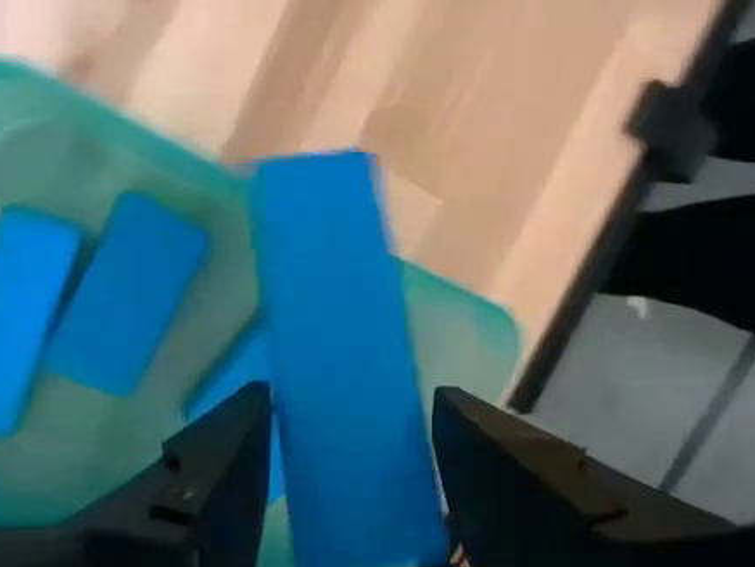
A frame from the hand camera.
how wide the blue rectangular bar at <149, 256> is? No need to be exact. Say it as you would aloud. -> Thirty-one millimetres
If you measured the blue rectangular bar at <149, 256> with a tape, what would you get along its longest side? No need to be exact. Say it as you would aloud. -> Sixty-three millimetres
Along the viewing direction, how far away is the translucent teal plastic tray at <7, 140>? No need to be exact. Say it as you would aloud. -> One hundred seventy-eight millimetres
